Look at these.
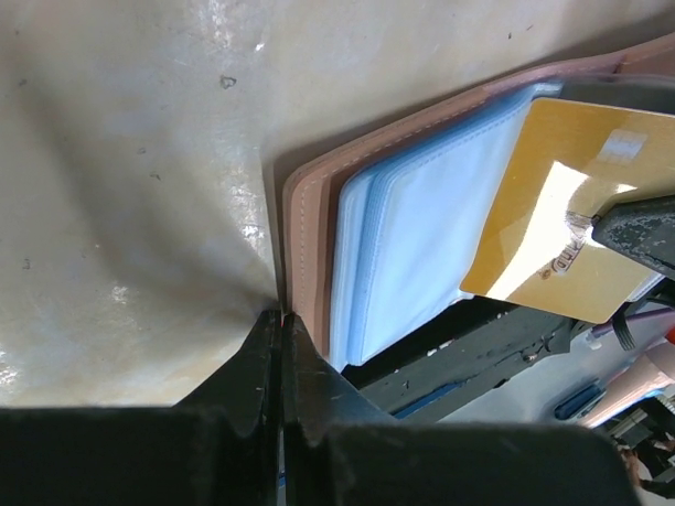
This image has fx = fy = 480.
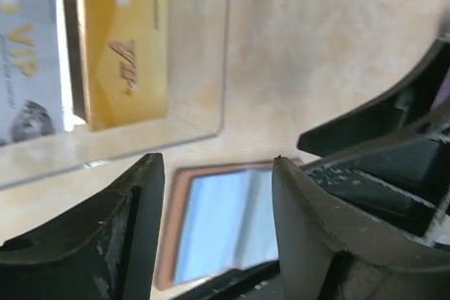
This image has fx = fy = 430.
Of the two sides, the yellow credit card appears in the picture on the left.
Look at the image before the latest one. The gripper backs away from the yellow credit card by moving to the left.
